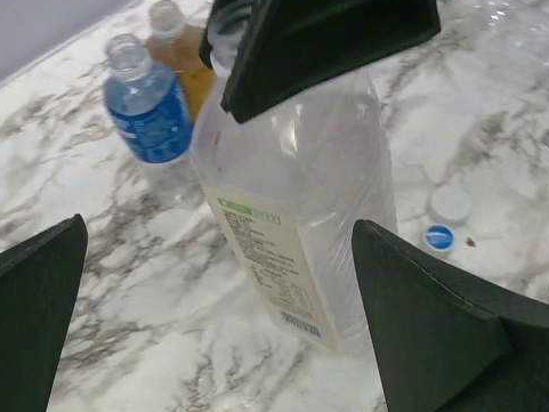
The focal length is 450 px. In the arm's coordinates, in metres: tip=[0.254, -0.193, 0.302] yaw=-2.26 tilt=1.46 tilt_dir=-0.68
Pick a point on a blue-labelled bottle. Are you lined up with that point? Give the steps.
Blue-labelled bottle: at (142, 93)
Spot straight below the gripper: (275, 376)
Offset right in the image ≈ -0.082 m
Offset up in the image ≈ 0.176 m
Image right, in the arm's axes = (cos(yaw), sin(yaw)) = (cos(-2.26), sin(-2.26)) = (-0.636, -0.772)
Image up, in the arm's axes = (-sin(yaw), cos(yaw)) = (0.772, -0.636)
Move = offset right * image right + offset up * image up = -0.082 * (-0.636, -0.772) + 0.176 * (0.772, -0.636) = (0.188, -0.049) m
Target = tip + move = (0.254, -0.193) + (0.188, -0.049) = (0.442, -0.242) m
Distance to move = sqrt(0.188^2 + (-0.049)^2) = 0.194 m
Lined up (within 0.02 m)? 0.194 >= 0.02, so no
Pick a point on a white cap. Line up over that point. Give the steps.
White cap: at (449, 207)
Spot straight below the gripper: (275, 376)
Offset right in the image ≈ 0.179 m
Offset up in the image ≈ 0.146 m
Image right, in the arm's axes = (cos(yaw), sin(yaw)) = (cos(-2.26), sin(-2.26)) = (-0.636, -0.772)
Image up, in the arm's axes = (-sin(yaw), cos(yaw)) = (0.772, -0.636)
Move = offset right * image right + offset up * image up = 0.179 * (-0.636, -0.772) + 0.146 * (0.772, -0.636) = (-0.001, -0.231) m
Target = tip + move = (0.254, -0.193) + (-0.001, -0.231) = (0.253, -0.424) m
Distance to move = sqrt((-0.001)^2 + (-0.231)^2) = 0.231 m
Already lined up (within 0.02 m)? 0.231 >= 0.02, so no
